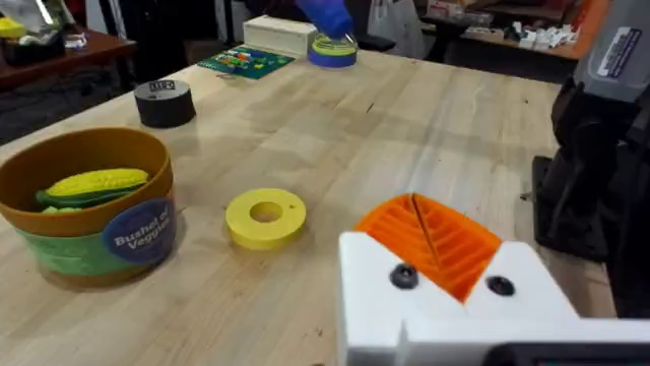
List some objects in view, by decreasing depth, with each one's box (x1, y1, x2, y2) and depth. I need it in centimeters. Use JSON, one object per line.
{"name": "yellow ring", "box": [312, 35, 356, 56], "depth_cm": 89.3}
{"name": "blue tape roll", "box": [308, 47, 358, 68], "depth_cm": 86.0}
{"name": "green card", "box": [198, 47, 295, 79], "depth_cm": 83.8}
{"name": "black tape roll", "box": [134, 80, 196, 128], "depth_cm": 56.9}
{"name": "yellow ring", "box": [225, 188, 306, 250], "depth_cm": 42.2}
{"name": "brown bucket", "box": [0, 128, 173, 286], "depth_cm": 35.4}
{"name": "yellow toy corn", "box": [36, 168, 148, 208], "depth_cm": 34.3}

